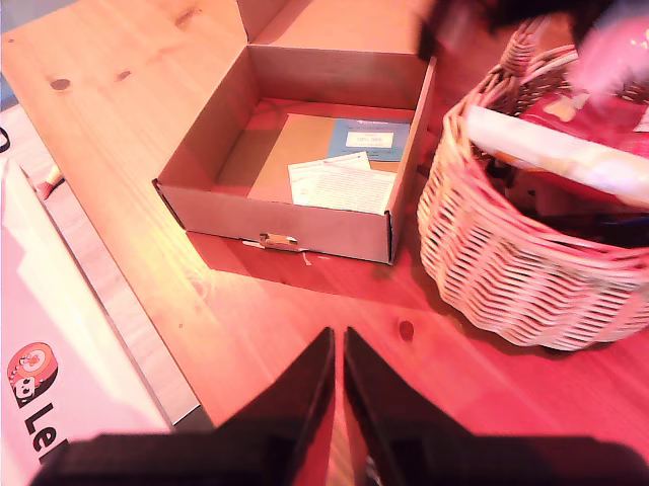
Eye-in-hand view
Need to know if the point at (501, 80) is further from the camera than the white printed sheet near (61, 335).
Nope
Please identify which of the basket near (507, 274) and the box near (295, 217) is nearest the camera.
The basket
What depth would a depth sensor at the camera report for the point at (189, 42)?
Approximately 62.3 cm
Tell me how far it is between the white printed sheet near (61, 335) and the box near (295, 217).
Approximately 21.2 cm
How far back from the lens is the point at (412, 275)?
Approximately 37.7 cm
